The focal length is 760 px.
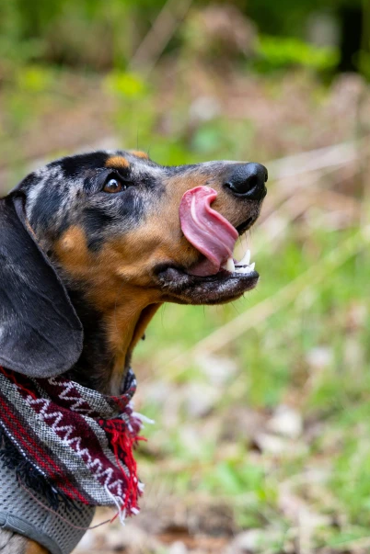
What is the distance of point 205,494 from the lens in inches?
165

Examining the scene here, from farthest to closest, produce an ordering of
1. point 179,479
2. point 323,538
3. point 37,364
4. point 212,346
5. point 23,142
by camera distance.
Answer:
point 23,142
point 212,346
point 179,479
point 323,538
point 37,364

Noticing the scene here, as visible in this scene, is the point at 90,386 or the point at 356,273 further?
the point at 356,273

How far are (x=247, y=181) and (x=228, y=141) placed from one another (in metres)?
4.89

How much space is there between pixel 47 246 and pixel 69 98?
24.2 feet

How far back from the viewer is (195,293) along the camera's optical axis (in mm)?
2556

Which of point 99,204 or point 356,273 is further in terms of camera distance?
point 356,273

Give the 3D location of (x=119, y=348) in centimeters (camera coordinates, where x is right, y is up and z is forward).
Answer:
(-24, -26, 273)

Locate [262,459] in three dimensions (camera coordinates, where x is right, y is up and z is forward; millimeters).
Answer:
(453, -1067, 4402)

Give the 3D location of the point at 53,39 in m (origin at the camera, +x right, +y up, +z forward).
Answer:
(-2.07, 3.74, 12.02)

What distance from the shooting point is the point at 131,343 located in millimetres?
2826

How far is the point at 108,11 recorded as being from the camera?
1104 centimetres

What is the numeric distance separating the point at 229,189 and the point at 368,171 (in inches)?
150

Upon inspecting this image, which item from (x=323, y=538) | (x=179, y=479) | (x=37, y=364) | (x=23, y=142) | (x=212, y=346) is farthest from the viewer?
(x=23, y=142)

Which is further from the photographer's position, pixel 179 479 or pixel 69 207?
pixel 179 479

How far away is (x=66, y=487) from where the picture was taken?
2.43 meters

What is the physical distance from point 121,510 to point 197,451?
1.94 m

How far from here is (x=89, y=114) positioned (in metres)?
9.17

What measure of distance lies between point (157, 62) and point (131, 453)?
352 inches

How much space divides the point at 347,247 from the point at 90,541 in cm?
292

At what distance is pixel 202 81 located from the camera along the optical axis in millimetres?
8186

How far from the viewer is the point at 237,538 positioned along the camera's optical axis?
384cm

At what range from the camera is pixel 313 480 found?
4.17 m
